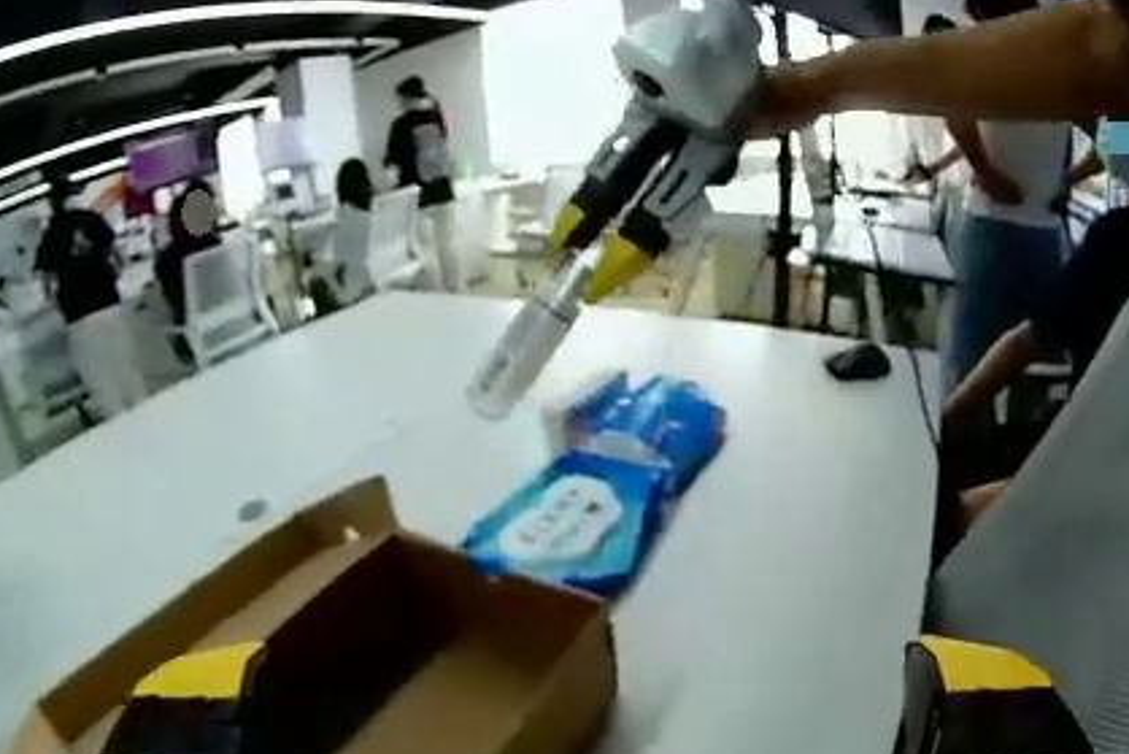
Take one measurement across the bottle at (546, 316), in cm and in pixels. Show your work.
True size ≈ 12.7 cm
Edges: (481, 415), (593, 246)
Size in the image = √((593 − 481)² + (415 − 246)²) = 203 px
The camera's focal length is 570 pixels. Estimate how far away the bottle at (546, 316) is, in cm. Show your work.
Distance = focal length × true size / size in the image = 570 × 12.7 / 203 = 35.7 cm
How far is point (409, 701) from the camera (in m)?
0.32
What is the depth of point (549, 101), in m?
5.17
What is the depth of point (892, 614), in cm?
34.6
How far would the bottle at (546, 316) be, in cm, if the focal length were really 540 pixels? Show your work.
Distance = focal length × true size / size in the image = 540 × 12.7 / 203 = 33.8 cm
